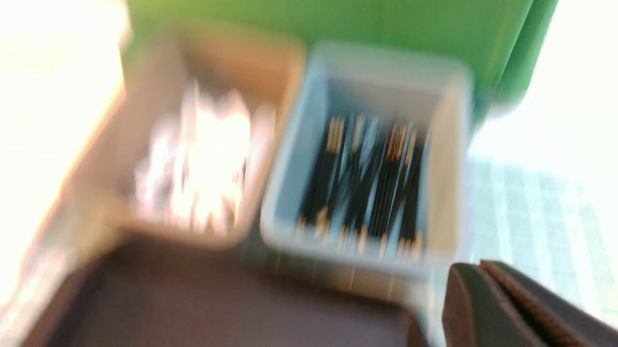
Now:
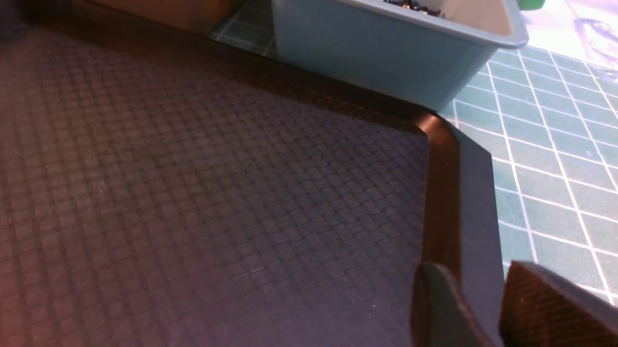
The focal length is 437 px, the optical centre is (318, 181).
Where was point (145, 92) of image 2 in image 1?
[208, 307]
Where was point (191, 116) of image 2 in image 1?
[241, 324]
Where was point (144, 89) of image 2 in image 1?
[207, 304]
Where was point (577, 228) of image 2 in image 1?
out of view
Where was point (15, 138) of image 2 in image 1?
out of view
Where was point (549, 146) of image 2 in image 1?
hidden
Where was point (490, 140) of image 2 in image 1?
hidden
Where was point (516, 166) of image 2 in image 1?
hidden
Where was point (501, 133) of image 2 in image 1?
hidden
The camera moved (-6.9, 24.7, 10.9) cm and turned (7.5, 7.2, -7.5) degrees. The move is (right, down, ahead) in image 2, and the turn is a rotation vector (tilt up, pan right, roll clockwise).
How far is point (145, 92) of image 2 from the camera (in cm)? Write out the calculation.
Match in image 1: (208, 307)
Lens distortion: small
With the camera's turn undone = (208, 307) rotated by (-7.5, -7.2, 7.5) degrees = (119, 358)
Parallax in y = 358 - 92 = 266 px
Pixels from centre = 358 - 181 = 177 px
Depth = (focal length * move down - pixels from centre * move ahead) / parallax = (437 * 24.7 - 177 * 10.9) / 266 = (10793.9 - 1929.3) / 266 = 8864.6 / 266 = 33.3 cm
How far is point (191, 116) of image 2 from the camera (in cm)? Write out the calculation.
Match in image 1: (241, 324)
Lens distortion: small
With the camera's turn undone = (241, 324) rotated by (-7.5, -7.2, 7.5) degrees = (153, 380)
Parallax in y = 380 - 116 = 264 px
Pixels from centre = 380 - 181 = 199 px
Depth = (focal length * move down - pixels from centre * move ahead) / parallax = (437 * 24.7 - 199 * 10.9) / 264 = (10793.9 - 2169.1) / 264 = 8624.8 / 264 = 32.7 cm
